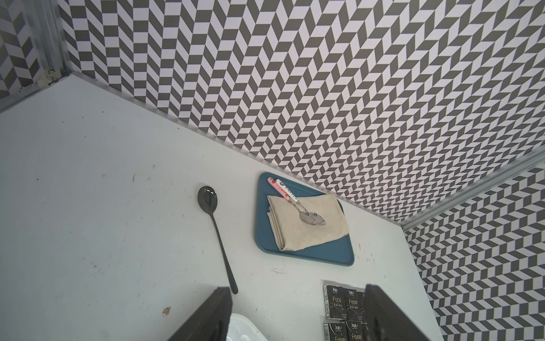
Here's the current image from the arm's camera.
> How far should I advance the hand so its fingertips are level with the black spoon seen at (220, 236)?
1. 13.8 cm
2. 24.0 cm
2
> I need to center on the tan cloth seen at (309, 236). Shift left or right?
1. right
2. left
1
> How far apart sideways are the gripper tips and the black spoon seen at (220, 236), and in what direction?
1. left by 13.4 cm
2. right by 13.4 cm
1
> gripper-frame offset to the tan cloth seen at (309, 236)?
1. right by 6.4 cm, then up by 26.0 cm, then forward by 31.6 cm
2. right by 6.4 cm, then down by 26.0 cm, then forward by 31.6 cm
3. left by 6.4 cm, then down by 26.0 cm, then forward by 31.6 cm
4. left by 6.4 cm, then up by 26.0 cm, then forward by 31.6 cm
2
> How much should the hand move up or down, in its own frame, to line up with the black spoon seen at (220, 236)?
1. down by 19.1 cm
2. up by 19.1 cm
1
